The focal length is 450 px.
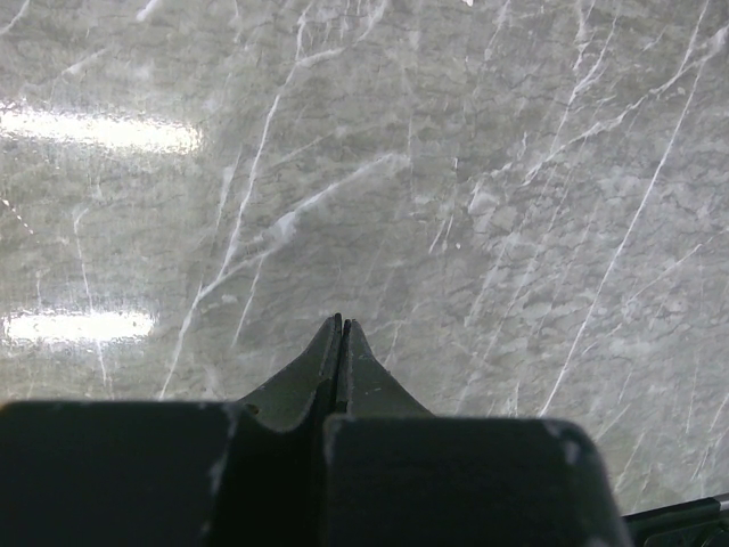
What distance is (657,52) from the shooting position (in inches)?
13.35

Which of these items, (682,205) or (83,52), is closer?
(83,52)

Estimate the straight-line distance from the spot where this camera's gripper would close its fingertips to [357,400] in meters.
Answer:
0.068

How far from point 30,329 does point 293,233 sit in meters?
0.151

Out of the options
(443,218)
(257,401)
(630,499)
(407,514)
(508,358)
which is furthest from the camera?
(630,499)

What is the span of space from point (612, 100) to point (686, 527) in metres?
0.426

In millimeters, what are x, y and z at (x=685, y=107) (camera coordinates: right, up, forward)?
(262, 137, 358)

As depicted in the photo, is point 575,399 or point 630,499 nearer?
point 575,399

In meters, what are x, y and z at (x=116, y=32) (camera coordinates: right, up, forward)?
(-0.126, 0.125, 0.225)

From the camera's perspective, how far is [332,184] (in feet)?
0.904

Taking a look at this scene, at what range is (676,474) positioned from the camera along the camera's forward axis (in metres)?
0.440

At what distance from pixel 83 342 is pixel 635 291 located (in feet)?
1.343

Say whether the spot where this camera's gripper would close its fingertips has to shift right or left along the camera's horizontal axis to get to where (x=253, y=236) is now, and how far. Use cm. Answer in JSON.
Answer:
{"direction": "left", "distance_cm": 5.9}

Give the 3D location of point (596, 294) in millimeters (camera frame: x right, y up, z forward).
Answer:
(191, -15, 362)

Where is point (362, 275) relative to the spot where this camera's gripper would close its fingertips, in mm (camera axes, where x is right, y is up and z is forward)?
(6, 18, 144)

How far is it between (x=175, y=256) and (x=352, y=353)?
0.182m

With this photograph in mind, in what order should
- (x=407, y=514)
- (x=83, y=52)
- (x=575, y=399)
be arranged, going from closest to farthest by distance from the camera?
1. (x=407, y=514)
2. (x=83, y=52)
3. (x=575, y=399)

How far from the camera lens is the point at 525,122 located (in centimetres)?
31.2

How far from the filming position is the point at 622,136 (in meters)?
0.342

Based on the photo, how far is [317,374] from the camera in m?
0.095

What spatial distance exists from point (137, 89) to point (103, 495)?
254 mm

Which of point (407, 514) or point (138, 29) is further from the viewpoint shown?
point (138, 29)

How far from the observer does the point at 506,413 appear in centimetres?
35.4

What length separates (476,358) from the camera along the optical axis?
1.099 feet

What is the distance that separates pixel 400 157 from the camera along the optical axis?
287 millimetres

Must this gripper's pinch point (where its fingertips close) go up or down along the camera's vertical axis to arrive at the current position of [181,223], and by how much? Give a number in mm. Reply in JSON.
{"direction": "up", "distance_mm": 47}

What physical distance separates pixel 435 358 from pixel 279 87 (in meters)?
0.207
